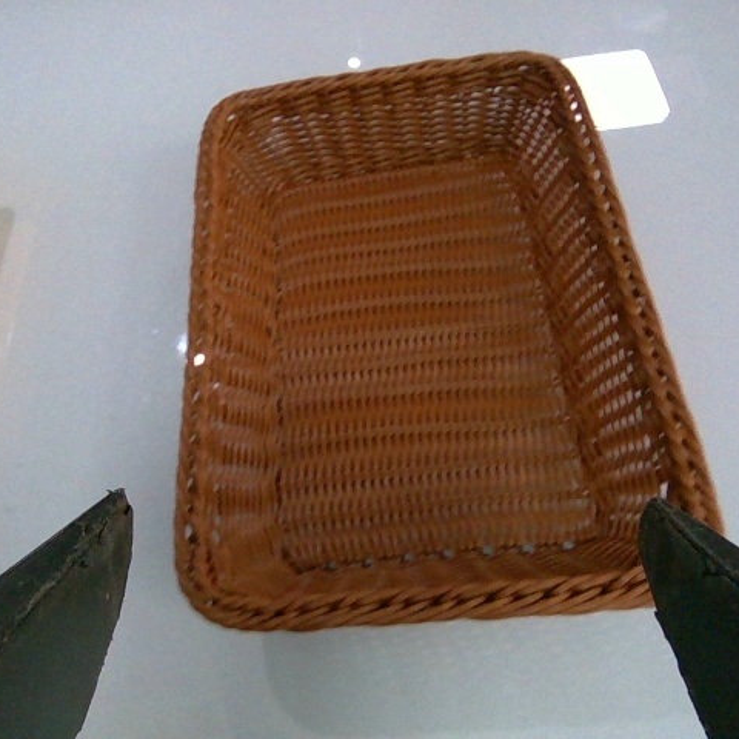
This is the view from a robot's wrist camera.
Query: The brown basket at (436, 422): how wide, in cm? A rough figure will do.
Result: 24 cm
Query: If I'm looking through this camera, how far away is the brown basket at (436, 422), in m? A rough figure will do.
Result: 0.36 m
